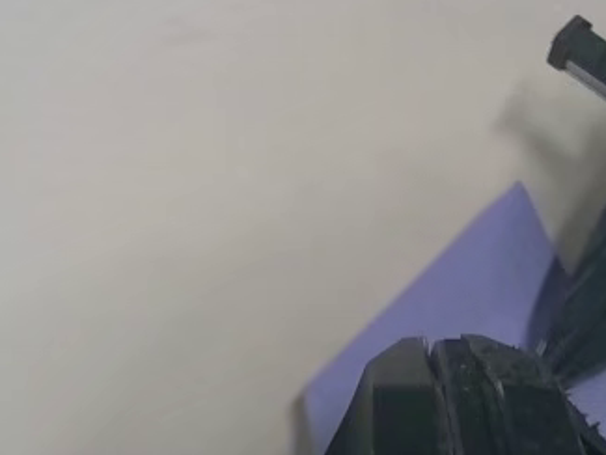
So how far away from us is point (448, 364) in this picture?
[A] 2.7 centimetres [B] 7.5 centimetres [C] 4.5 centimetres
[B]
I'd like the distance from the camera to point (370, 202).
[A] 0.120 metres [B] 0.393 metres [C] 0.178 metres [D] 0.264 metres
[C]
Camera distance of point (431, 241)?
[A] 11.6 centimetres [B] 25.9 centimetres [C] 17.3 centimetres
[C]
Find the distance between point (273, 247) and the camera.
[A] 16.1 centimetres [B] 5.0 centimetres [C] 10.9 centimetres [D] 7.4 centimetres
[A]
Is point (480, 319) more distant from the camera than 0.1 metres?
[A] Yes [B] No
[A]
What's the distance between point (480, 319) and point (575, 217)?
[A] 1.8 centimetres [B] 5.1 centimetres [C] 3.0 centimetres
[B]
